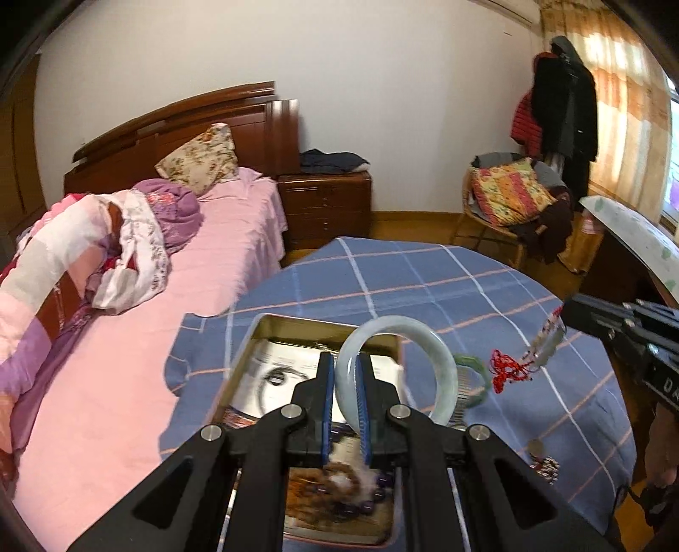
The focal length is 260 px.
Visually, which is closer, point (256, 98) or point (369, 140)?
point (256, 98)

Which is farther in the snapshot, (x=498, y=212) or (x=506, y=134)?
(x=506, y=134)

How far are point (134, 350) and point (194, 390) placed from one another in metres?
0.36

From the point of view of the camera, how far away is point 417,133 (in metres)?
1.55

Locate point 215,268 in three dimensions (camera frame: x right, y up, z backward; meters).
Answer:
(-0.361, 0.070, -0.684)

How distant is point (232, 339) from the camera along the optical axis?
0.934ft

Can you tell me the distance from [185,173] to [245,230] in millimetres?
658

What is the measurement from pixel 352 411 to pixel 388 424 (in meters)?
0.04

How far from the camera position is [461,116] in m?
1.46

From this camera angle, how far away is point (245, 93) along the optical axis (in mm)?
1133

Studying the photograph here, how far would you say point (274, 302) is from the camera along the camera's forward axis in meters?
0.34

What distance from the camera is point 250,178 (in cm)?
130.1

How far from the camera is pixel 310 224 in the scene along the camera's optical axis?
1489 millimetres

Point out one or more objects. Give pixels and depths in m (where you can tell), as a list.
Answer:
- pink bed (148, 339): 0.461 m
- blue checked tablecloth (424, 276): 0.390 m
- open gold tin (296, 320): 0.265 m
- pale jade bangle (437, 361)
- green bangle (477, 367)
- coin (535, 446): 0.179 m

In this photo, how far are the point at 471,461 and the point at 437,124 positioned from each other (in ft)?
6.68

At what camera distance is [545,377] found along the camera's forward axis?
0.791 ft

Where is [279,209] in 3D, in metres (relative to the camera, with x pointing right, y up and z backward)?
(-0.326, 0.432, -1.279)

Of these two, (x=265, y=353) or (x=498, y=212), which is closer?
(x=265, y=353)
